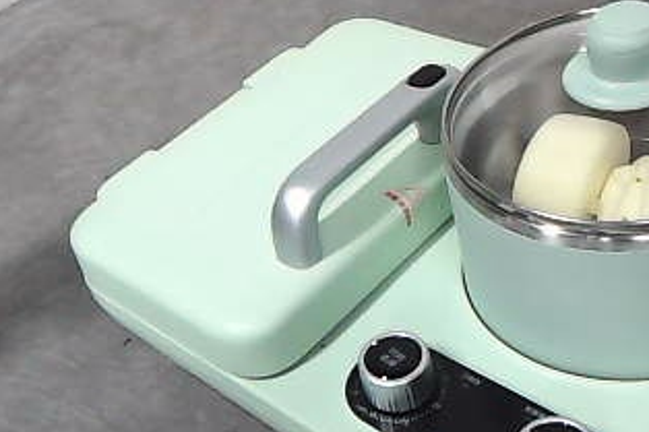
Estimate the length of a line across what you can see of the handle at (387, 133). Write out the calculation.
Actual size ≈ 13.2 cm
Edge pixels: (275, 246), (452, 69)
Size in pixels = sqrt((452 - 275)^2 + (246 - 69)^2) = 250 px
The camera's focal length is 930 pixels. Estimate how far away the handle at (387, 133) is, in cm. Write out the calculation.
Distance from the camera = focal length * actual size / size in pixels = 930 * 13.2 / 250 = 49.1 cm
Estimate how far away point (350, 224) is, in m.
0.462
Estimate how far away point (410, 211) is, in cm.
47.8
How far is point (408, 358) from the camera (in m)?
0.419
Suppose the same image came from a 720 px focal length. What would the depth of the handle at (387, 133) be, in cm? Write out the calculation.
Distance from the camera = focal length * actual size / size in pixels = 720 * 13.2 / 250 = 38.0 cm
